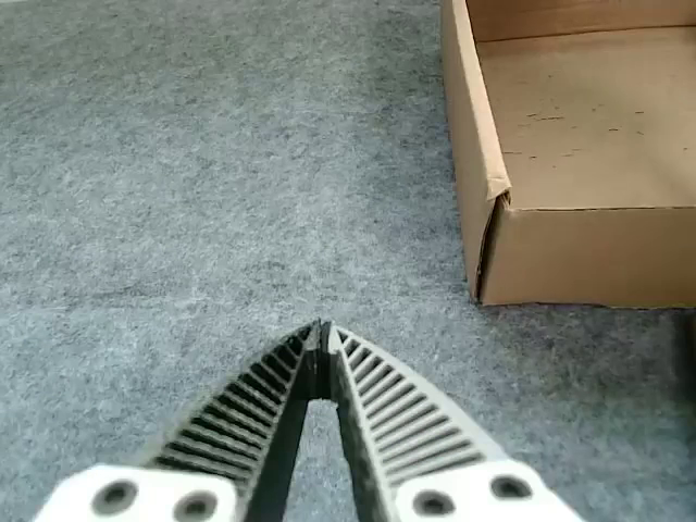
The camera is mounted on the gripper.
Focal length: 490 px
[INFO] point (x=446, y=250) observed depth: 20.6 centimeters
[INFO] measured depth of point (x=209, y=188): 24.5 centimeters
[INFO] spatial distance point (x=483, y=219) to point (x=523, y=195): 7.5 centimeters
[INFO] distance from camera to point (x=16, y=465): 17.5 centimeters
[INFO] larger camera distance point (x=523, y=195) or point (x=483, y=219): point (x=523, y=195)
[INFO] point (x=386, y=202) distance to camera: 22.5 centimeters
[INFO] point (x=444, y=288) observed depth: 19.6 centimeters
